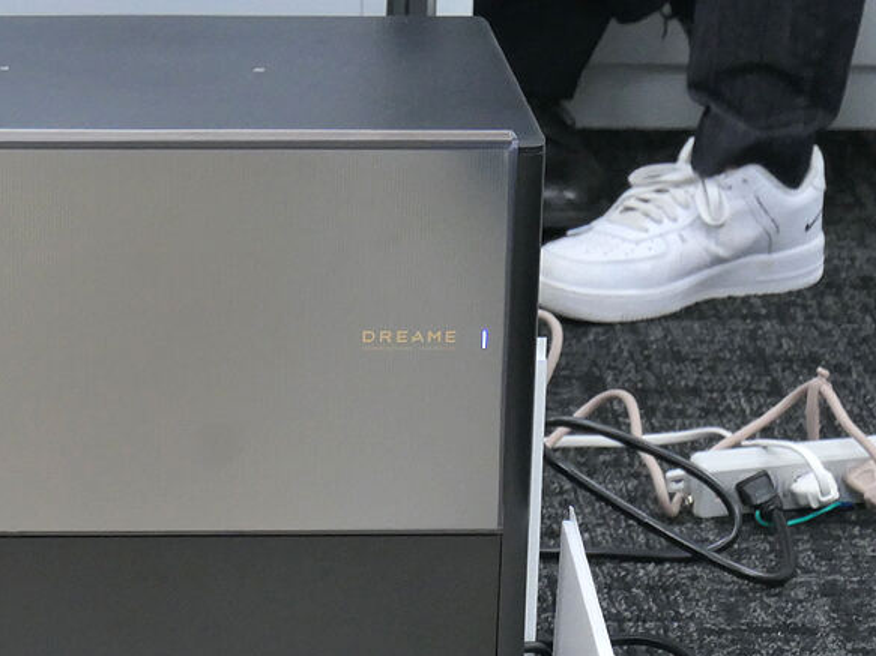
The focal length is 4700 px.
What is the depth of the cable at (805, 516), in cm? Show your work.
Opposite edges: (753, 518), (856, 504)
Actual size parallel to the image plane ≈ 7.6 cm
Size in the image = √((856 − 753)² + (518 − 504)²) = 104 px
Depth = focal length × actual size ÷ size in the image = 4700 × 7.6 ÷ 104 = 343.5 cm
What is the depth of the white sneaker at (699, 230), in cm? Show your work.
Opposite edges: (540, 256), (824, 199)
Actual size parallel to the image plane ≈ 24.2 cm
Size in the image = √((824 − 540)² + (256 − 199)²) = 290 px
Depth = focal length × actual size ÷ size in the image = 4700 × 24.2 ÷ 290 = 392.2 cm
